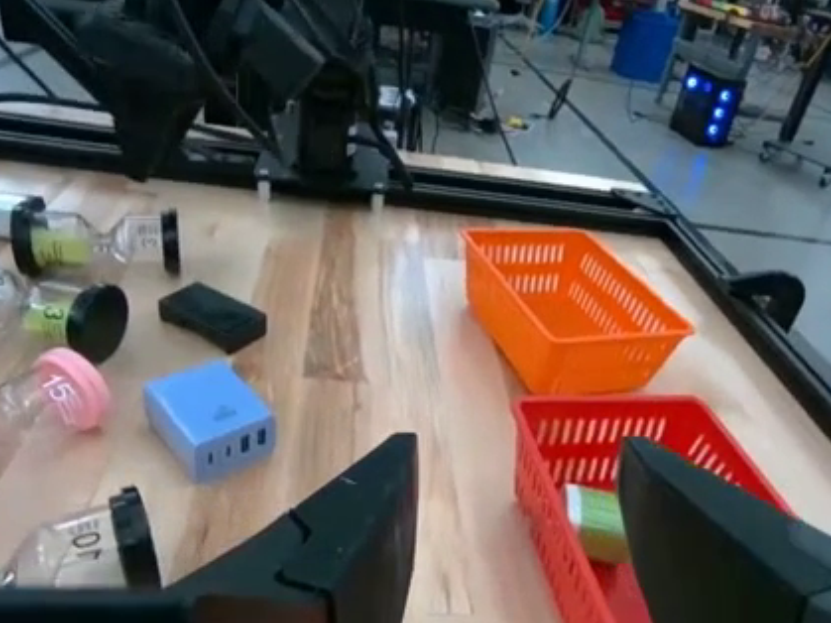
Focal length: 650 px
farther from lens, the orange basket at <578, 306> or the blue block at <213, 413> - The orange basket.
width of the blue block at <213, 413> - 5.1 cm.
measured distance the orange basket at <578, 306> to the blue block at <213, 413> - 30.7 cm.
